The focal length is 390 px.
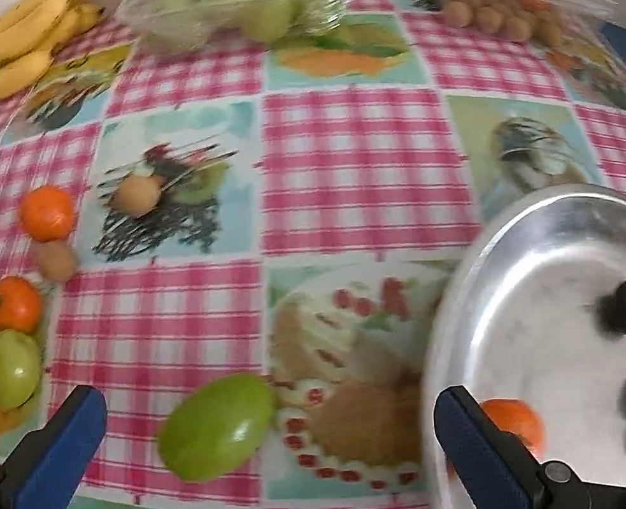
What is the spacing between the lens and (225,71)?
269 millimetres

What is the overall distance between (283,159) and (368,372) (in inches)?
5.21

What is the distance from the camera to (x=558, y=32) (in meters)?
0.28

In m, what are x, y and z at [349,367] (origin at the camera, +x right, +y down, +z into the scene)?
(0.018, 0.053, 0.179)

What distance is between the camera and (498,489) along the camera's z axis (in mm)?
69

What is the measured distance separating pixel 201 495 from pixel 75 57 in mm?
408

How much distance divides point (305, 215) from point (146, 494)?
6.65 inches

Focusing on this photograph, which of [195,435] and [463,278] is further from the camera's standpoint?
[463,278]

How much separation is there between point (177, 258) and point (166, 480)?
0.386ft

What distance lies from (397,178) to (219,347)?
13.7 centimetres

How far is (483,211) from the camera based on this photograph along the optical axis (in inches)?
8.39

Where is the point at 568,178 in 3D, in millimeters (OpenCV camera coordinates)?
(176, -54, 223)

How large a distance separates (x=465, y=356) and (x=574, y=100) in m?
0.24

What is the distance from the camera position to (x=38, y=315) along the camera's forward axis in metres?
0.18

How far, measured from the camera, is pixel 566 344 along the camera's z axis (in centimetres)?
17.8

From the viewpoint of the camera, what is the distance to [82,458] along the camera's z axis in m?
0.08

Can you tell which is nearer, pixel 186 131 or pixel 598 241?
pixel 598 241

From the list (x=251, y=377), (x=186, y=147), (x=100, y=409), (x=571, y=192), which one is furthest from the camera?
(x=186, y=147)

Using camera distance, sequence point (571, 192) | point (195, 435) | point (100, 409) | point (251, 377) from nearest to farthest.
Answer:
1. point (100, 409)
2. point (195, 435)
3. point (251, 377)
4. point (571, 192)

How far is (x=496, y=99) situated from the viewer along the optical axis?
0.25m

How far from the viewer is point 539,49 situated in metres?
0.29

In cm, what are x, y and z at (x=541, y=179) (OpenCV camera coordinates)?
(15.1, -5.0, 22.3)

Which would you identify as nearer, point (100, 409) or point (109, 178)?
point (100, 409)
